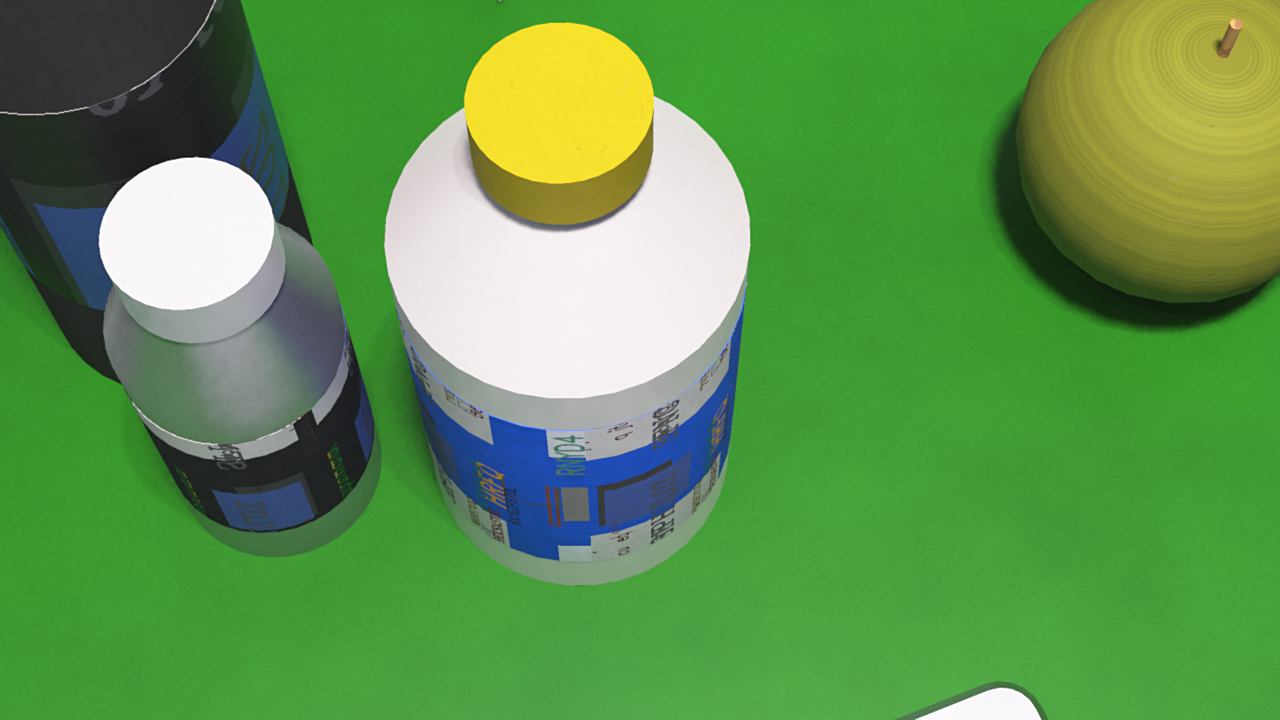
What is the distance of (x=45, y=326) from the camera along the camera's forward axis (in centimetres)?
45.8

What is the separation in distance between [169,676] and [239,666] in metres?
0.015

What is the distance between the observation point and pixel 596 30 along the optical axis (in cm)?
32.6

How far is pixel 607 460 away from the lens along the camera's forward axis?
371mm

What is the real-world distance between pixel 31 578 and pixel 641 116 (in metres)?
0.192

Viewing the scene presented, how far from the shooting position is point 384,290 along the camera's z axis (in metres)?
0.462

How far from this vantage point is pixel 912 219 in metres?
0.470

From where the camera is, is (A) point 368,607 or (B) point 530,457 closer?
(B) point 530,457

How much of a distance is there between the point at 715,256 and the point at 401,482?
122 mm

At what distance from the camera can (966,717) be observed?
1.335ft

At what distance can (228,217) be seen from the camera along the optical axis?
0.351 m

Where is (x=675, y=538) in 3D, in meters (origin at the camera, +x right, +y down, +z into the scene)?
(0.007, 0.038, 0.426)

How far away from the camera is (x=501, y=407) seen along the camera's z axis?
0.353m

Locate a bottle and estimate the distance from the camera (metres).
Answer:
[572,308], 0.336 metres

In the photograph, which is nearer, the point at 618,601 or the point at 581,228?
the point at 581,228

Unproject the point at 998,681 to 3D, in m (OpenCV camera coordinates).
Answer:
(0.073, 0.065, 0.412)

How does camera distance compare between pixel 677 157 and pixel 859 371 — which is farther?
pixel 859 371
